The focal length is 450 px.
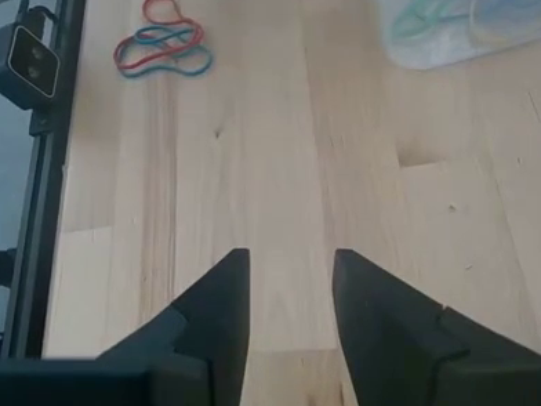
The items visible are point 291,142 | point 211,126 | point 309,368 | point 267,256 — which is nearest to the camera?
point 309,368

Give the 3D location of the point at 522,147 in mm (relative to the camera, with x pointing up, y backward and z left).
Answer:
(30, -248, -136)

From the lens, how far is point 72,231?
30.0 centimetres

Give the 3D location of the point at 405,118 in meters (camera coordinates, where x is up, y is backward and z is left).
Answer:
(0.051, -0.272, -0.080)

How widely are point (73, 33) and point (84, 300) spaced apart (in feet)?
0.77

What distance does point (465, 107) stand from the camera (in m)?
0.27

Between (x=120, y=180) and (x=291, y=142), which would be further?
(x=120, y=180)

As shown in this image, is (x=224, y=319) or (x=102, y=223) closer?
(x=224, y=319)

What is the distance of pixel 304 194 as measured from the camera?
26.9cm

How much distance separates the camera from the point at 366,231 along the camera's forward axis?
251mm

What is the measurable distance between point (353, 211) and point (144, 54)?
210 millimetres

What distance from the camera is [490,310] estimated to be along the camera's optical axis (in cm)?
22.2

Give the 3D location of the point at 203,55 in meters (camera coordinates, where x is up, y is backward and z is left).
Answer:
(0.109, -0.331, 0.050)

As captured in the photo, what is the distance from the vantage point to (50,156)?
1.065 feet

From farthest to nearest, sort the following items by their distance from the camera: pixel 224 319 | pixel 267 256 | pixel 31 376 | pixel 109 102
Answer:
pixel 109 102
pixel 267 256
pixel 224 319
pixel 31 376

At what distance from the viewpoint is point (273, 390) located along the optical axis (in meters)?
0.23

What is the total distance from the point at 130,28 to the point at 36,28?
72mm

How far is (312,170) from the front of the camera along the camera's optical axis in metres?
0.27

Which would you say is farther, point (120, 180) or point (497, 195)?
point (120, 180)

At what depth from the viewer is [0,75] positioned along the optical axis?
0.30 metres

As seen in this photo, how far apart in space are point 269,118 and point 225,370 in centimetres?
23.8

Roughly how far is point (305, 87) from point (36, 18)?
0.23 metres

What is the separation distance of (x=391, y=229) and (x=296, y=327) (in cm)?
7.4
